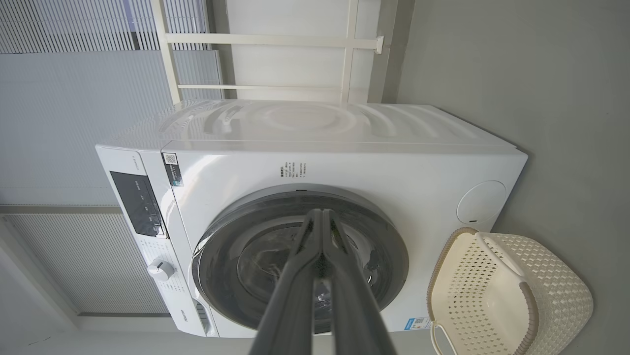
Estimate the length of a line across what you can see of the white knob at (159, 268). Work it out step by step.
True span ≈ 4.9 cm
Endpoints: (152, 261), (169, 278)
Span in the image = sqrt((169 - 152)^2 + (278 - 261)^2) = 24 px
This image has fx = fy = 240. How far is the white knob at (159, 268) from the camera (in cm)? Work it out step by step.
Depth = focal length * true span / span in the image = 240 * 4.9 / 24 = 49.0 cm
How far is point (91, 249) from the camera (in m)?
1.23
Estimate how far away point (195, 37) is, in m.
0.81
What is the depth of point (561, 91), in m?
0.37
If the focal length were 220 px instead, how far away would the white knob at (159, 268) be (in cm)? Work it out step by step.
Depth = focal length * true span / span in the image = 220 * 4.9 / 24 = 44.9 cm
